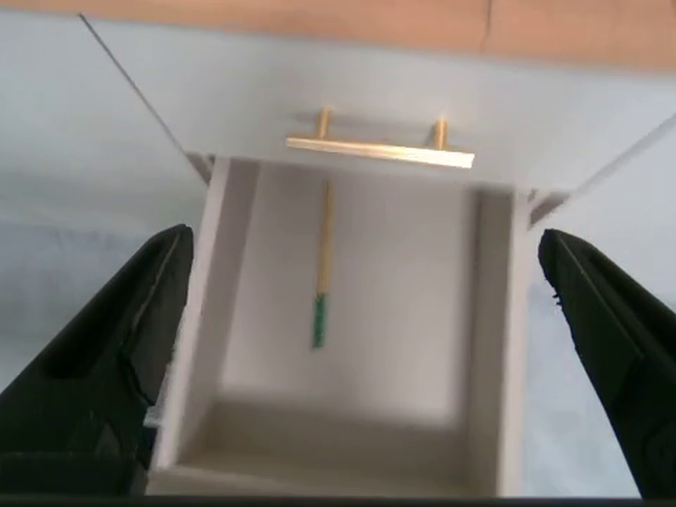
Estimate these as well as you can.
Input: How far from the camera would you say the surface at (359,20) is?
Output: Around 25.0 centimetres.
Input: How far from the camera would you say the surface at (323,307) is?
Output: Around 61.6 centimetres.
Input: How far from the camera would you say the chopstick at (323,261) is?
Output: Around 62.6 centimetres.
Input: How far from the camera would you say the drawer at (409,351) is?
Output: Around 60.4 centimetres.
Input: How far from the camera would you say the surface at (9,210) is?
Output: Around 77.5 centimetres.
